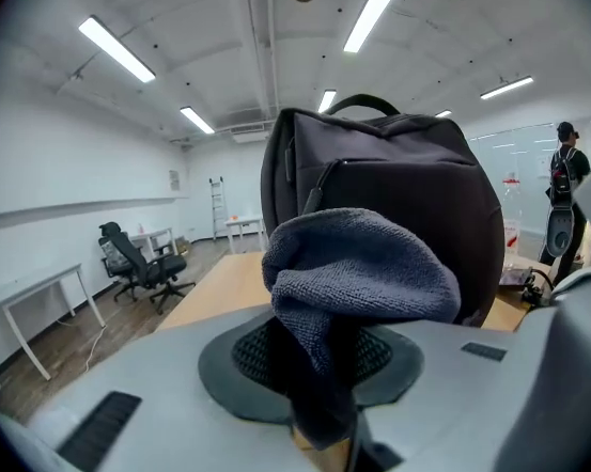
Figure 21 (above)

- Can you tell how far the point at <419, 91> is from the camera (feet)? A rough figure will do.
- 8 feet
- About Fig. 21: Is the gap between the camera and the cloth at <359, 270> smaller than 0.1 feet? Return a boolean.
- false
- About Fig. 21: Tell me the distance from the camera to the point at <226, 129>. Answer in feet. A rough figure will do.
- 12 feet
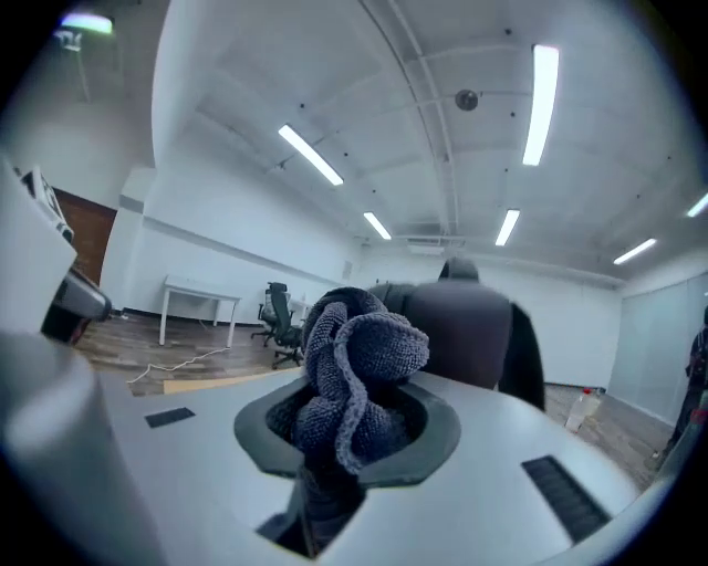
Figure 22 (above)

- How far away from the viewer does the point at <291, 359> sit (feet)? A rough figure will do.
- 8 feet
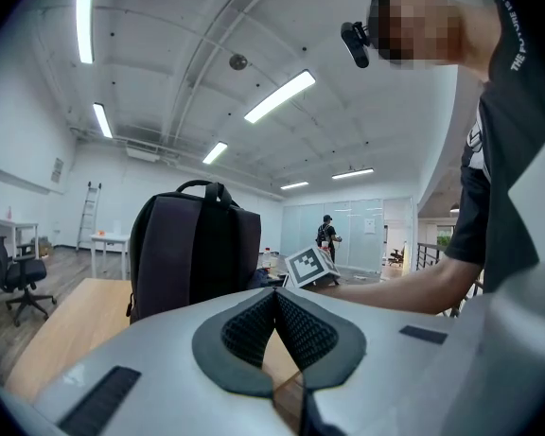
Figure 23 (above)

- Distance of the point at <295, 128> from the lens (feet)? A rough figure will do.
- 11 feet
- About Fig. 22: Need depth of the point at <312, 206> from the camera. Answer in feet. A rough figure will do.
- 13 feet
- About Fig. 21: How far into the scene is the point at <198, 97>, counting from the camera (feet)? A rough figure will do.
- 8 feet
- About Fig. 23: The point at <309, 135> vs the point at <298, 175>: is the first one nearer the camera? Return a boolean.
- true
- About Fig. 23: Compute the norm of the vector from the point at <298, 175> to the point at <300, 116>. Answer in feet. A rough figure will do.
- 10 feet
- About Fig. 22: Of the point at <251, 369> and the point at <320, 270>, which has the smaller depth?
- the point at <251, 369>
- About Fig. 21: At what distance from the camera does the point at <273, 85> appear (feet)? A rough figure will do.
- 8 feet
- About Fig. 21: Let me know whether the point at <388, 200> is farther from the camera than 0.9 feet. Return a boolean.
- false
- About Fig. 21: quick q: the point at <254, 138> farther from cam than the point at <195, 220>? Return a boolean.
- false
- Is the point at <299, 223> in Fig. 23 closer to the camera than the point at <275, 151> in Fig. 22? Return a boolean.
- false
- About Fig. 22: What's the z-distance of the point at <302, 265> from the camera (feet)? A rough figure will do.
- 13 feet
